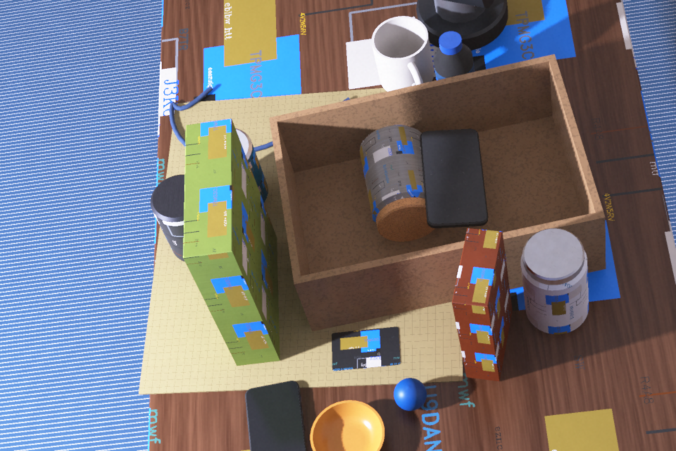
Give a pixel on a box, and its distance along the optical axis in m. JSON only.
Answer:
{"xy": [482, 304], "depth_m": 1.532}

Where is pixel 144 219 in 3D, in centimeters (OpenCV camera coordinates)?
(-38.9, -1.2, 277.5)

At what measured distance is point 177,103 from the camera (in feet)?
6.582

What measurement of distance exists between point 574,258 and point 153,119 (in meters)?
1.490

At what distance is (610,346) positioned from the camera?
1.684 m

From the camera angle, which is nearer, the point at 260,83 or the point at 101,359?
the point at 260,83

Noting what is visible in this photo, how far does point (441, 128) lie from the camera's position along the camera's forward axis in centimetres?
186.7

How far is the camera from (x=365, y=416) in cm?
167.5

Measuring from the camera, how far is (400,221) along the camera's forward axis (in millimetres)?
1762

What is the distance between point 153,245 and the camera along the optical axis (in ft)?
8.979

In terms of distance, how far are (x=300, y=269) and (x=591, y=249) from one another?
1.175ft

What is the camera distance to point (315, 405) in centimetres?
170.7

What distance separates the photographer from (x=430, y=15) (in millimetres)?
1973

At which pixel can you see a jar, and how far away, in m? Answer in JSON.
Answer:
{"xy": [555, 280], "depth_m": 1.597}

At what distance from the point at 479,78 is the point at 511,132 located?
0.118m

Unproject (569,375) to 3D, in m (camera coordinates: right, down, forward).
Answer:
(0.280, 0.182, 1.672)

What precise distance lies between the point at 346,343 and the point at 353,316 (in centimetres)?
3.5

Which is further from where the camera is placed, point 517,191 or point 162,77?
point 162,77

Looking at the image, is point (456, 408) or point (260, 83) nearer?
point (456, 408)
